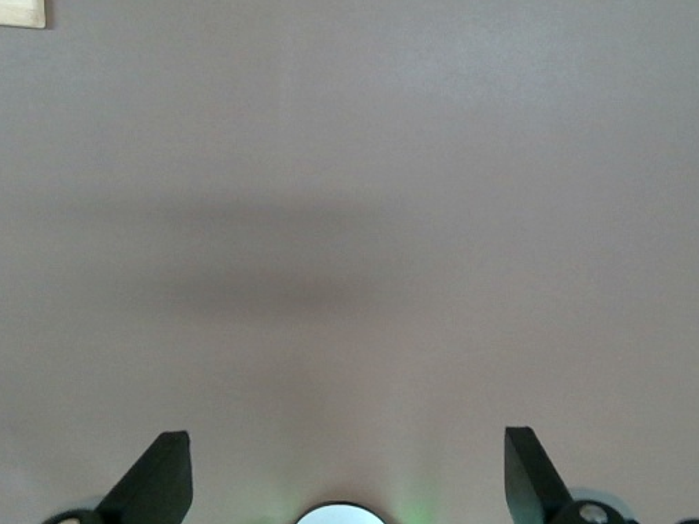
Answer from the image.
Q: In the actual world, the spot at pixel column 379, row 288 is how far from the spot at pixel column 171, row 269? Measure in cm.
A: They're about 25.3 centimeters apart.
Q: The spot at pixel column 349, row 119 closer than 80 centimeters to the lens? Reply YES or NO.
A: YES.
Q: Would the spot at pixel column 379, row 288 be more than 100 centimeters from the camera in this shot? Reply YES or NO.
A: NO.
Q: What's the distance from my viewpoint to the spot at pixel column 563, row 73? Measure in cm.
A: Maybe 56.2 centimeters.
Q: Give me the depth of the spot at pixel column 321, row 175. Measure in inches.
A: 24.2 inches, roughly.
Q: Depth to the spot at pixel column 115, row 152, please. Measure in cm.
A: Looks like 62.9 centimeters.
